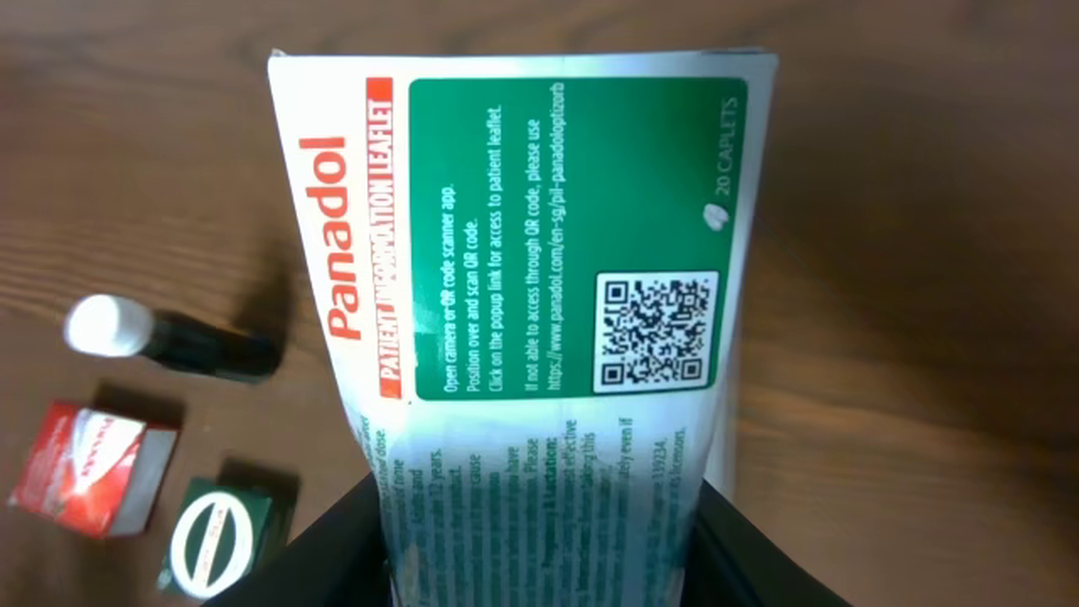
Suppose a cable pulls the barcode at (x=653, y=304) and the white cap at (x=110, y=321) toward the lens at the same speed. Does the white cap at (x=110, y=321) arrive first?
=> no
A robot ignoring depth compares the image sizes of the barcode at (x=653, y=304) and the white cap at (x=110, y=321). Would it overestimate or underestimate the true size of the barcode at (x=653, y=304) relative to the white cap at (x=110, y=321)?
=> overestimate
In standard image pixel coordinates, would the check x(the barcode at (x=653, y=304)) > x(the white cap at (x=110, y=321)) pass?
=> yes
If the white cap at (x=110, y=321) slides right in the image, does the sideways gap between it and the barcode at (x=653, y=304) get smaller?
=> yes
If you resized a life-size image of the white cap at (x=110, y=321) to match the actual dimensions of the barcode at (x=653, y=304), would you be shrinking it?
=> yes
